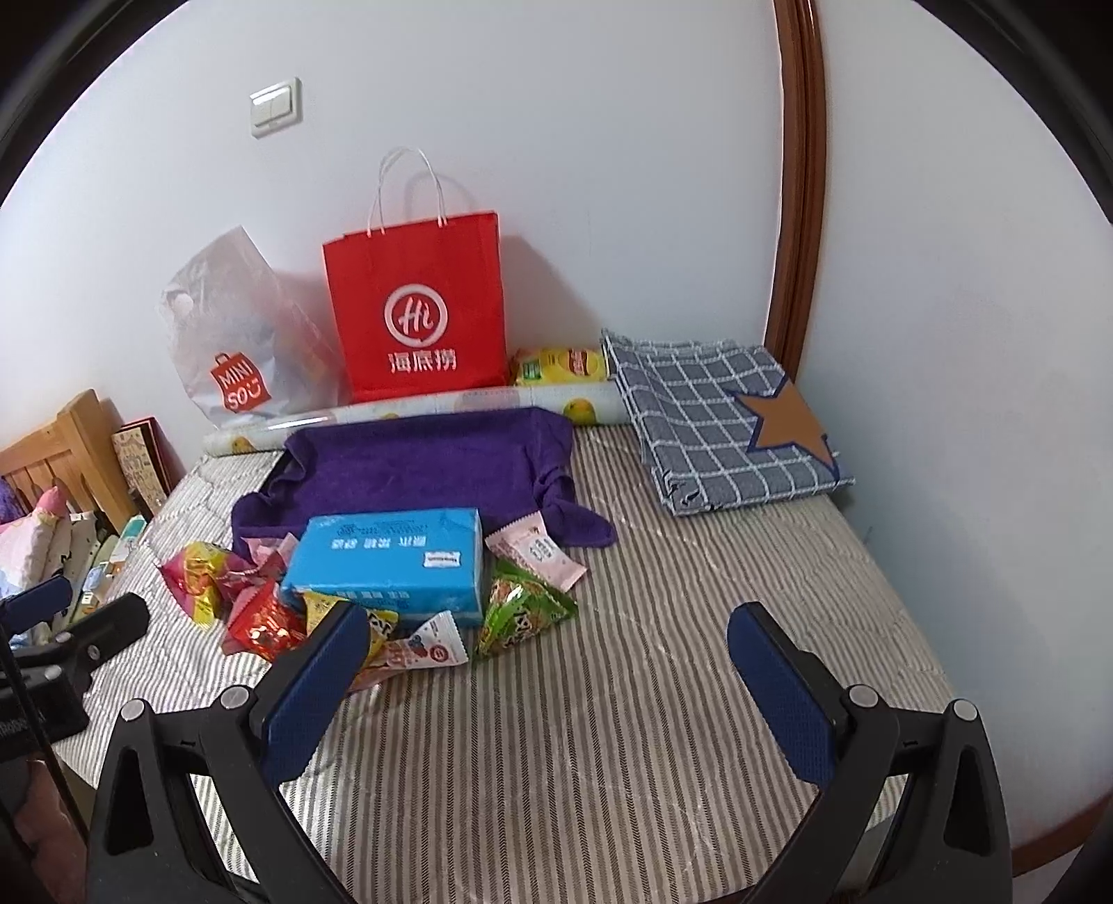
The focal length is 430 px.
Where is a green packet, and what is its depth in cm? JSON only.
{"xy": [522, 616], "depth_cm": 29.2}
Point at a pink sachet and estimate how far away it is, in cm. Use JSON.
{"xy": [540, 553], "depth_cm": 35.4}
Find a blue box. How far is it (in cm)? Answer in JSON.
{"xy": [390, 564], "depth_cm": 29.4}
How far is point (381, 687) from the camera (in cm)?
27.1
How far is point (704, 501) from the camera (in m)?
0.406
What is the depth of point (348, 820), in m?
0.186
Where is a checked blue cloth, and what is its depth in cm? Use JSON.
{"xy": [717, 425], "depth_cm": 49.6}
